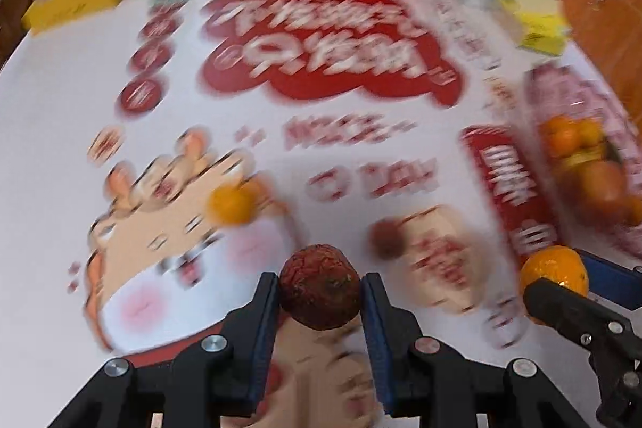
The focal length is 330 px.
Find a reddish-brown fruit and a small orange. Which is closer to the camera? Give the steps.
Reddish-brown fruit: pixel (318, 278), depth ~ 11.1 cm
Small orange: pixel (232, 206), depth ~ 22.0 cm
Depths: 11.1 < 22.0
Answer: reddish-brown fruit
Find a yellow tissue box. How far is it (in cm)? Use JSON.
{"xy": [531, 18], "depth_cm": 40.6}
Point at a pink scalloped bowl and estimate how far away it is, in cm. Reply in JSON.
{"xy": [557, 90], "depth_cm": 32.3}
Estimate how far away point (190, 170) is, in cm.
25.7
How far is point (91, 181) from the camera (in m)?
0.241
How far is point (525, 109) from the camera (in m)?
0.356
